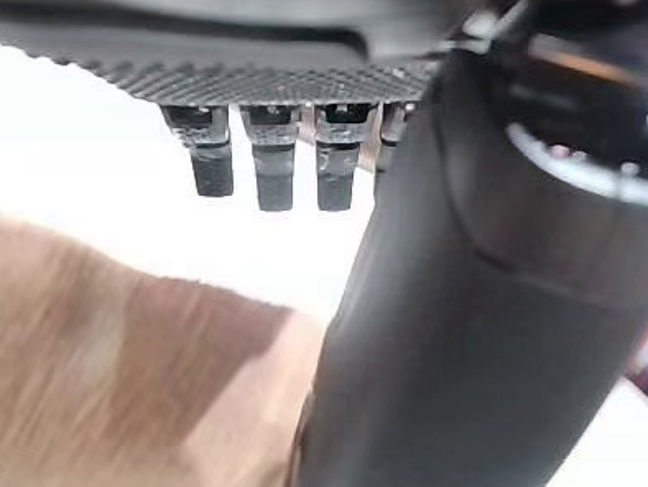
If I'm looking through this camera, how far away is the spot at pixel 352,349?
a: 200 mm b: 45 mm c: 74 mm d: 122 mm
c
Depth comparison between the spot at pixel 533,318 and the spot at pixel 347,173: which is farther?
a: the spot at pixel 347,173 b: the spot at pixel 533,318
a
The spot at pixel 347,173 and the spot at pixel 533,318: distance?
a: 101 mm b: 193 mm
a
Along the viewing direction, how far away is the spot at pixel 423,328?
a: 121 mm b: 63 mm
b
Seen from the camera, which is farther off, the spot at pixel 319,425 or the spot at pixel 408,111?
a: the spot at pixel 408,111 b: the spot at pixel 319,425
a
